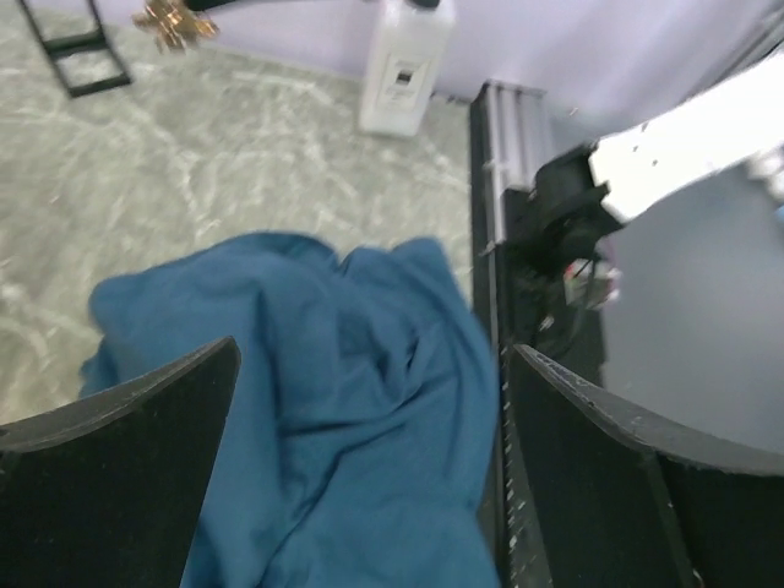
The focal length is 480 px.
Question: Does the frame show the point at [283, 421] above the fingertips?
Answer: No.

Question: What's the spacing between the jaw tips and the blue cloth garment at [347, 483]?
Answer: The fingertips are 28.3 centimeters from the blue cloth garment at [347, 483].

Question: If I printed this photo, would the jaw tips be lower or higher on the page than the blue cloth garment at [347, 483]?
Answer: The jaw tips are higher in the photo.

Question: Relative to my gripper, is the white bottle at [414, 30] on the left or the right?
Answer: Right!

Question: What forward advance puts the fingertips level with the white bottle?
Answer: Approx. 42.0 centimeters.

